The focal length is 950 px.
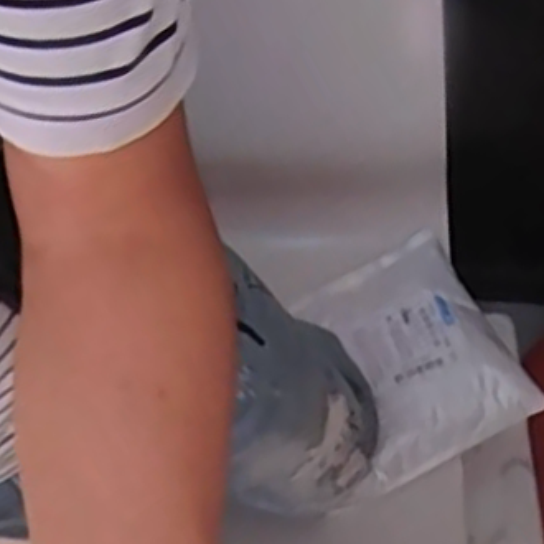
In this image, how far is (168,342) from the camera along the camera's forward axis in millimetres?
366

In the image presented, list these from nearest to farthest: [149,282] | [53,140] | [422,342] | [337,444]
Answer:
[53,140], [149,282], [337,444], [422,342]

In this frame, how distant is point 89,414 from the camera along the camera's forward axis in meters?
0.363

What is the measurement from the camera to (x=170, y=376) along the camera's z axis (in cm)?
36.3

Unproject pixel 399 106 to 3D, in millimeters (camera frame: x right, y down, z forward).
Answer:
(120, -155, 876)

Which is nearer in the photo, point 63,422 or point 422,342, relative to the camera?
point 63,422

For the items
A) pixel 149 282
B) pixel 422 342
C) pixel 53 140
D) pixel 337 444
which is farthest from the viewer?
pixel 422 342

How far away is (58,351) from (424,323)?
2.018ft

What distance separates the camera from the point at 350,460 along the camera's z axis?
82.3 cm

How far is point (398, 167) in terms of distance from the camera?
0.933 metres

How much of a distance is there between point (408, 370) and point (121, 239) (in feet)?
1.957

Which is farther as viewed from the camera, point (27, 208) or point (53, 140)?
point (27, 208)

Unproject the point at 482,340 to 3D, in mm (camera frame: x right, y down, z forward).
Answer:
(207, 67, 932)

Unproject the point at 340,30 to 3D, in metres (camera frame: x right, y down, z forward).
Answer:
(0.063, -0.222, 0.858)

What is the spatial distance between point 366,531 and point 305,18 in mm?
474

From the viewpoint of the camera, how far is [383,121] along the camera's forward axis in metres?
0.900

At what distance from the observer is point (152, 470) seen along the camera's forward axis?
35.6 centimetres

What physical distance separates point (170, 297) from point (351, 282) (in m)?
0.628

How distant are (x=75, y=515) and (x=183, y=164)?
0.447ft

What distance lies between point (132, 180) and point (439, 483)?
612mm

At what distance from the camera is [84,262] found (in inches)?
14.63

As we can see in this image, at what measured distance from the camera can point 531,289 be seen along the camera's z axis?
1.379 metres
